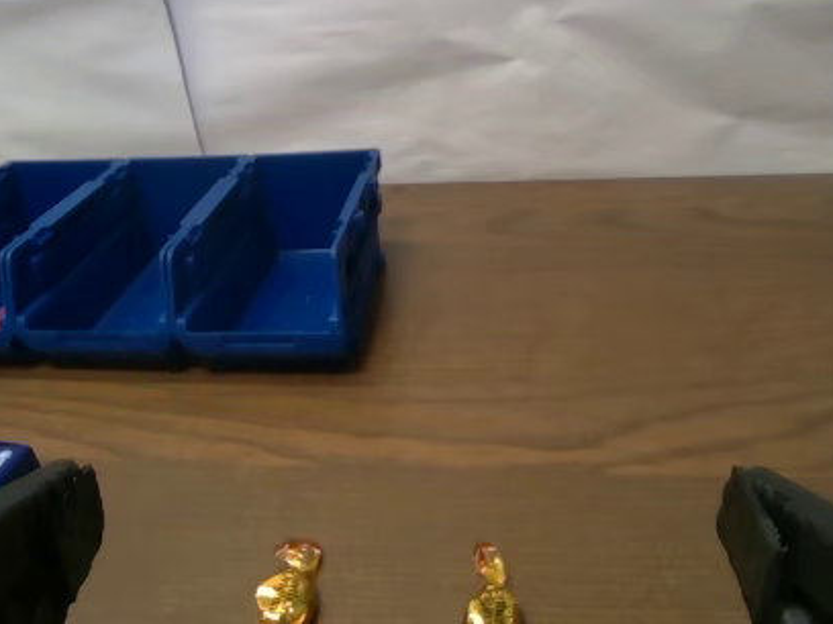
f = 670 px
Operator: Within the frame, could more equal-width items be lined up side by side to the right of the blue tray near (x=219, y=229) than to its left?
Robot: yes
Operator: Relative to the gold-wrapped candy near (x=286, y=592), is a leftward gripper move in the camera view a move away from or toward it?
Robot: toward
